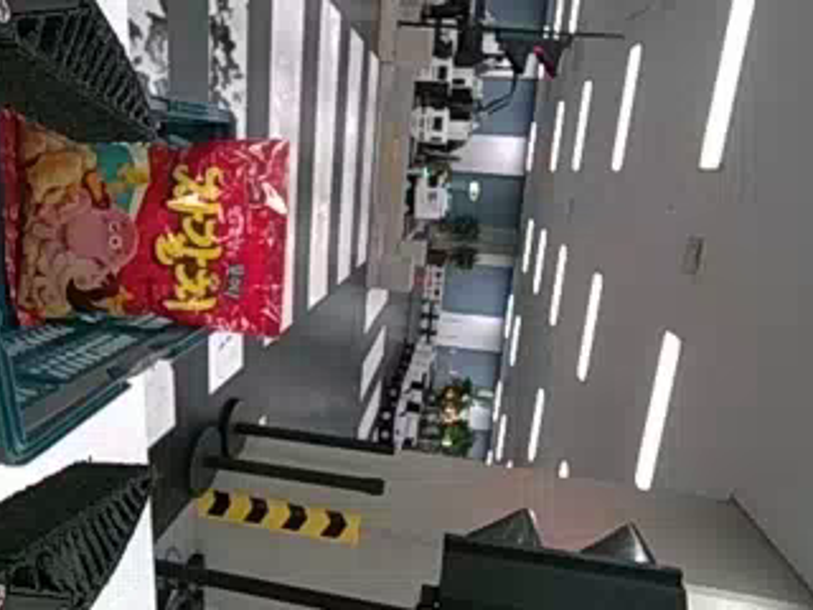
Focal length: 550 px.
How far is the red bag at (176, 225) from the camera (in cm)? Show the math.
Actual size ≈ 22.8 cm
Opposite edges: (7, 218), (286, 230)
Apparent size = √((286 − 7)² + (230 − 218)²) = 279 px
Distance = focal length × actual size ÷ apparent size = 550 × 22.8 ÷ 279 = 44.9 cm
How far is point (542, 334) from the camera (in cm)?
940.5
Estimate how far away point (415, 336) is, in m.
13.798
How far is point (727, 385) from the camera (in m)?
3.101
